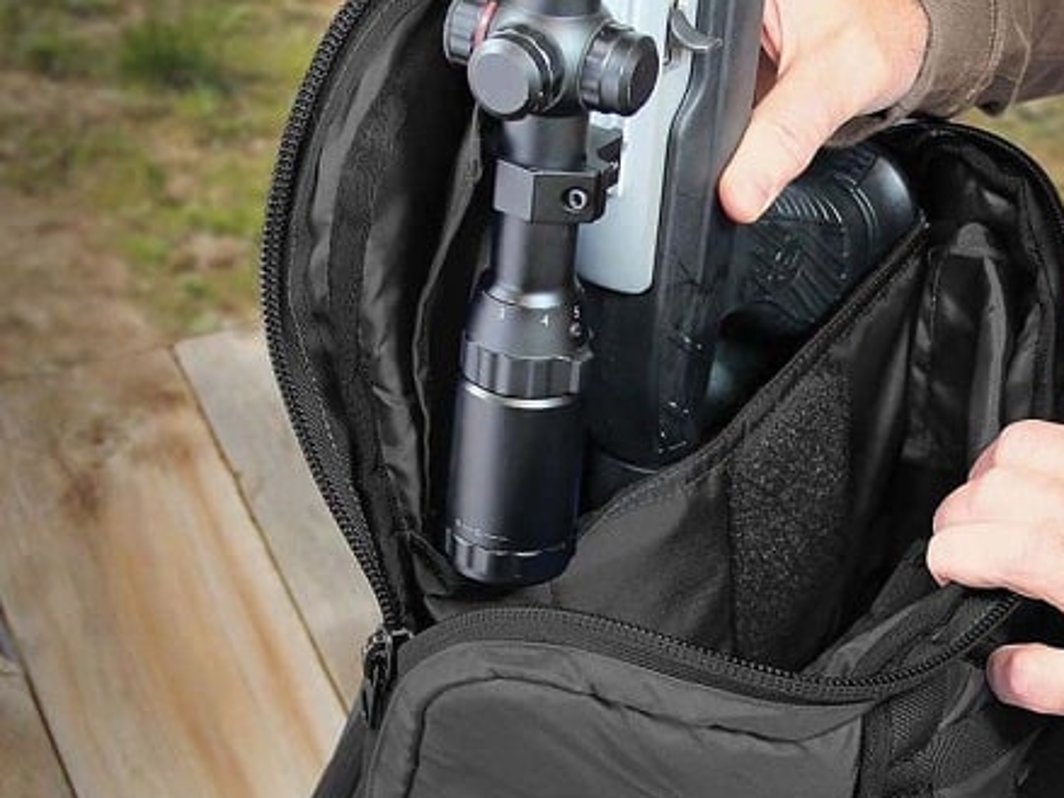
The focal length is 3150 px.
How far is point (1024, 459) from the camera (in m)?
1.293
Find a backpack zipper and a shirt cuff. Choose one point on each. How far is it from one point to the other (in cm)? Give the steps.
Backpack zipper: pixel (677, 653), depth ≈ 128.0 cm
Shirt cuff: pixel (948, 13), depth ≈ 144.1 cm
Offset across the image ≈ 30.3 cm
Depth offset = 144.1 - 128.0 = 16.1 cm
Distance = √(offset across the image² + depth offset²) = √(30.3² + 16.1²) = 34.3 cm
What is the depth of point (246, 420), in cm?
213.1
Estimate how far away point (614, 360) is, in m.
1.394
